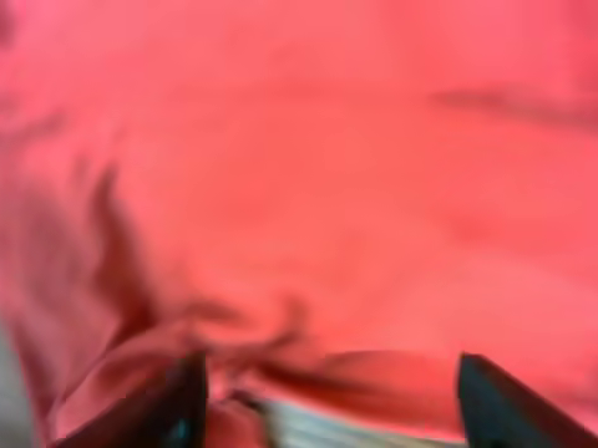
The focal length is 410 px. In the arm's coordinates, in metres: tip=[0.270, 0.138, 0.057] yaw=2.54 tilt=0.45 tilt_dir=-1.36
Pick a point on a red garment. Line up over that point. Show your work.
Red garment: pixel (358, 162)
Spot straight below the gripper: (401, 289)
Offset right in the picture ≈ -0.018 m
Offset up in the picture ≈ 0.049 m
Picture right, in the arm's axes = (cos(yaw), sin(yaw)) = (cos(2.54), sin(2.54)) = (-0.824, 0.566)
Picture up, in the arm's axes = (-sin(yaw), cos(yaw)) = (-0.566, -0.824)
Move = offset right * picture right + offset up * picture up = -0.018 * (-0.824, 0.566) + 0.049 * (-0.566, -0.824) = (-0.013, -0.051) m
Target = tip + move = (0.270, 0.138) + (-0.013, -0.051) = (0.257, 0.087) m
Length of the move = sqrt((-0.013)^2 + (-0.051)^2) = 0.053 m
Already lined up (within 0.02 m)? 0.053 >= 0.02, so no
